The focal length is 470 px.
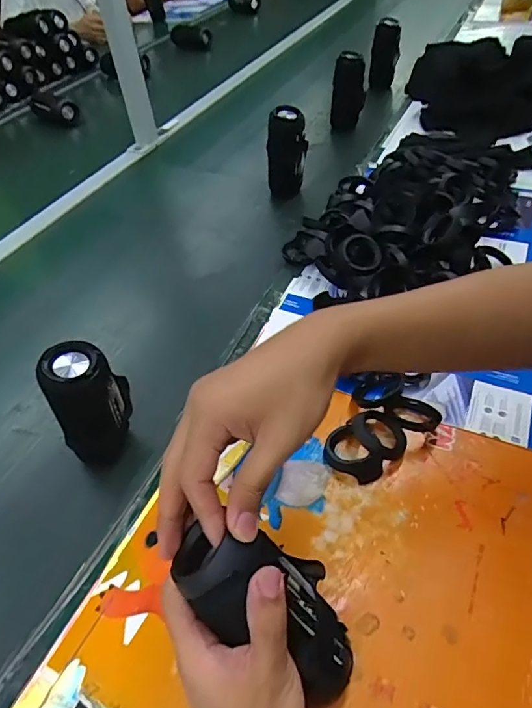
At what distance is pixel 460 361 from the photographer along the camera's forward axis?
36.8 cm

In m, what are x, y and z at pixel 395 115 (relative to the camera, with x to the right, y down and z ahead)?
(0.322, -0.593, 1.172)

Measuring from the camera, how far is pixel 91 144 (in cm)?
175.5

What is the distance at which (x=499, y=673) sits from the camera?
0.38 m

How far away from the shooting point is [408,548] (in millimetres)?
446

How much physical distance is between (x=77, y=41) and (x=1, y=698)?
183.2 cm

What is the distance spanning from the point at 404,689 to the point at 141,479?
35.6 cm

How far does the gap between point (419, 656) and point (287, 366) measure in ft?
0.90

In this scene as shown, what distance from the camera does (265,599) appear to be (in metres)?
0.29

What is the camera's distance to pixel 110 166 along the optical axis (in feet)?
3.71

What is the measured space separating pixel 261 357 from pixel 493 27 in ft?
5.82

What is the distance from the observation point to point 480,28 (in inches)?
61.61

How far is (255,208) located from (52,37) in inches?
43.91

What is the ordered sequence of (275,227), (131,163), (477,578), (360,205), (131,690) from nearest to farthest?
(131,690) < (477,578) < (360,205) < (275,227) < (131,163)

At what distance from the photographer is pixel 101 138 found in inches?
68.78

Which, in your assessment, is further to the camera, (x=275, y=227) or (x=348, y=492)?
(x=275, y=227)

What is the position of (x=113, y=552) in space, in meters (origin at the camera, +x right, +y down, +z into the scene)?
(-0.148, 0.193, 0.462)

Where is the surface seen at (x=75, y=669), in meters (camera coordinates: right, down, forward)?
(-0.158, 0.261, 0.396)

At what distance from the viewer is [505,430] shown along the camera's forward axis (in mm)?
523

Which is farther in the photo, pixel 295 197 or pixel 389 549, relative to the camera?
pixel 295 197

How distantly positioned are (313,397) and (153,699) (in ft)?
0.93

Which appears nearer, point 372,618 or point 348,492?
point 372,618

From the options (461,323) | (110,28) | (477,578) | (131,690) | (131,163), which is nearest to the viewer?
(461,323)
